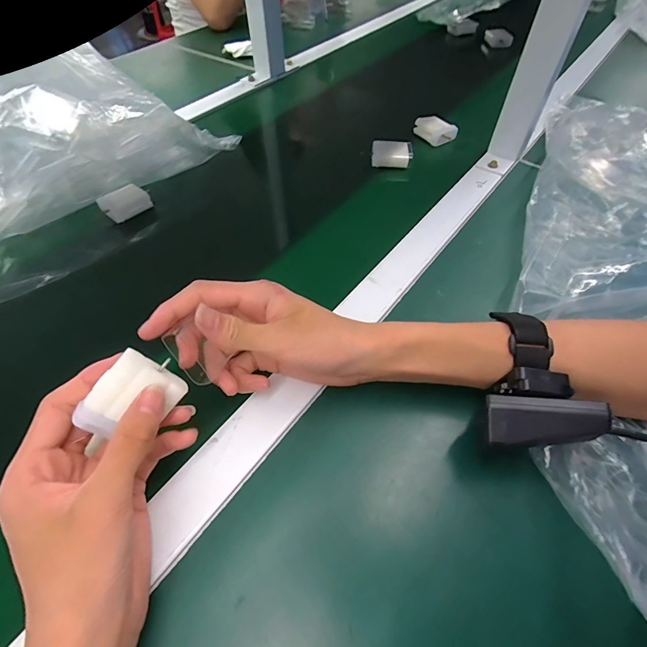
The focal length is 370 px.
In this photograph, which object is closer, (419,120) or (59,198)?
(59,198)

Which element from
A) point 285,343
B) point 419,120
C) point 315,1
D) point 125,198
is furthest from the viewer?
point 315,1

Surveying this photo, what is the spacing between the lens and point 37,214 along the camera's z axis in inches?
16.69

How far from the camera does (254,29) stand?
0.607 m

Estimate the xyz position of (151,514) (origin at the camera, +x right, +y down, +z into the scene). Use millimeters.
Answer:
(-112, 125, 242)

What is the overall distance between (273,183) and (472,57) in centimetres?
51.1

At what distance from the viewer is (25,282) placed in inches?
17.93

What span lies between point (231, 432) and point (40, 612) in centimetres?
13.2

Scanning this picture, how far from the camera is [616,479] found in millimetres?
253

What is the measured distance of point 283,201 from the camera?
0.860m

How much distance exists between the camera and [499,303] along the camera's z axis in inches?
13.69

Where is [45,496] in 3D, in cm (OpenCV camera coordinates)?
(-13.9, 8.6, 18.4)

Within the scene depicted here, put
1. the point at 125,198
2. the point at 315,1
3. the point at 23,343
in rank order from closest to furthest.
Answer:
the point at 125,198
the point at 315,1
the point at 23,343

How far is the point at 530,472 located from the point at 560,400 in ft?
0.242

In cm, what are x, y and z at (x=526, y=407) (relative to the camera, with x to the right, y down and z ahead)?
(12.6, 5.2, 22.9)

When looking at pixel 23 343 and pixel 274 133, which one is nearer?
pixel 274 133

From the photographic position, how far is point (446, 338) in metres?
0.263

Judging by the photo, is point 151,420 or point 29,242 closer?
point 151,420

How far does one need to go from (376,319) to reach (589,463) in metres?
0.193

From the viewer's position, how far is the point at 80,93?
450 millimetres

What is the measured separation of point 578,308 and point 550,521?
19.4 centimetres

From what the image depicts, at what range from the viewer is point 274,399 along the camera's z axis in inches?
11.31

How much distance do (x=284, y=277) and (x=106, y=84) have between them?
1.291ft
